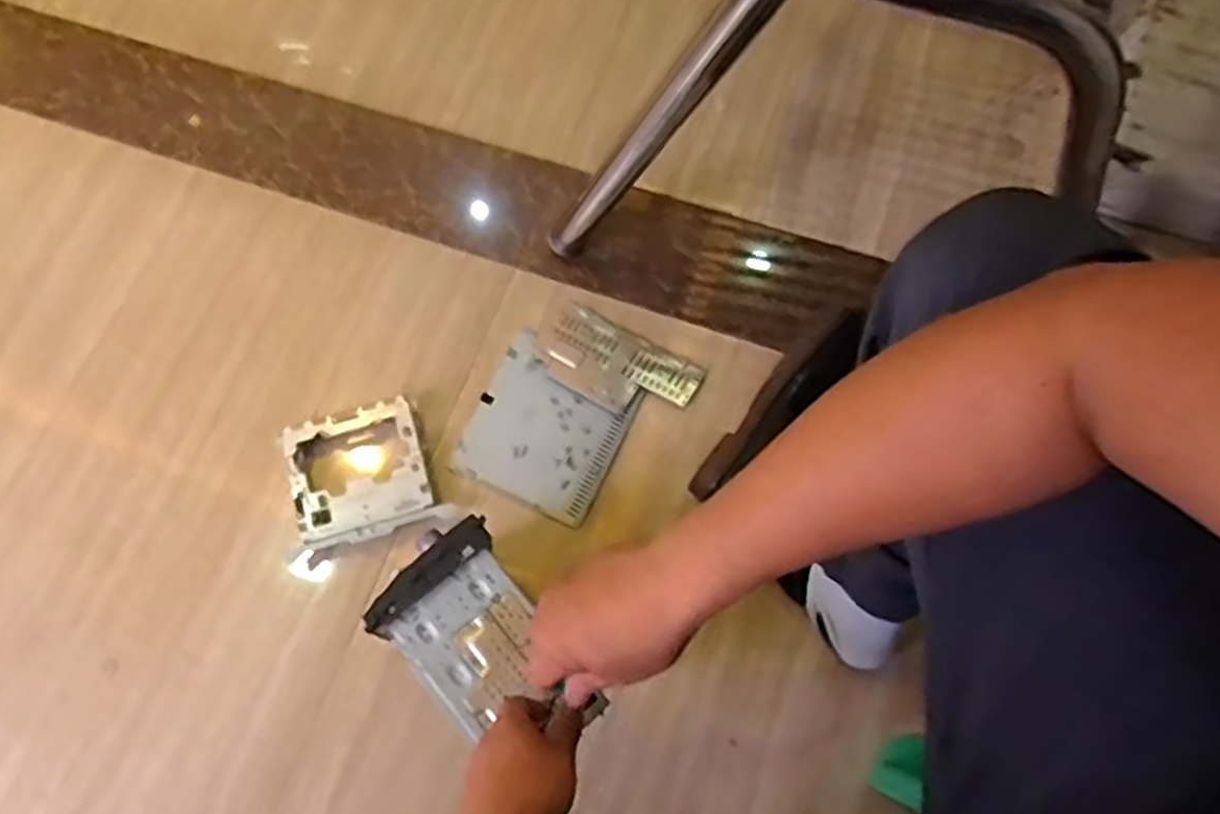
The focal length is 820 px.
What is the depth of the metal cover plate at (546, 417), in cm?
87.6
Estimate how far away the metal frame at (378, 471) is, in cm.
84.0
